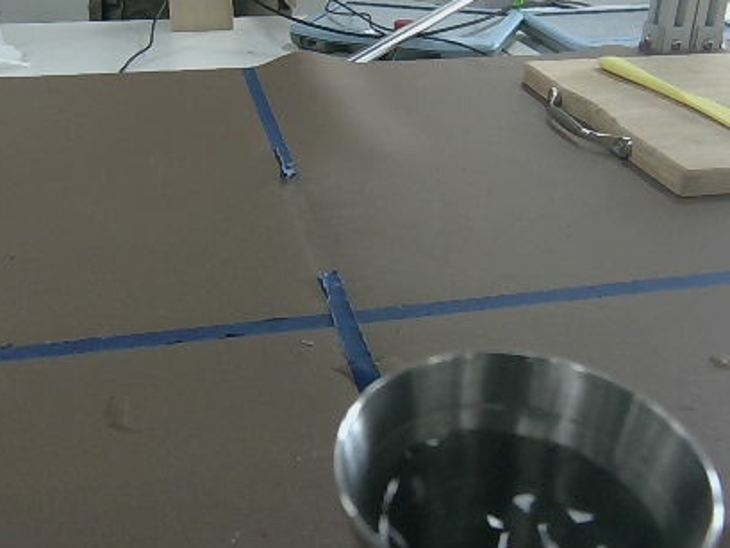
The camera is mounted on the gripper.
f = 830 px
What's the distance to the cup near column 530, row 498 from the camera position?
19.8 cm
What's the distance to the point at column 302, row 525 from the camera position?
25.3 cm
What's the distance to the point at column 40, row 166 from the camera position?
49.5 cm
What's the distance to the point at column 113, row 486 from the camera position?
26.6 cm
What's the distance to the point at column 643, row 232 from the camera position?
43.1 cm
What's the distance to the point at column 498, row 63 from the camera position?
72.0 cm
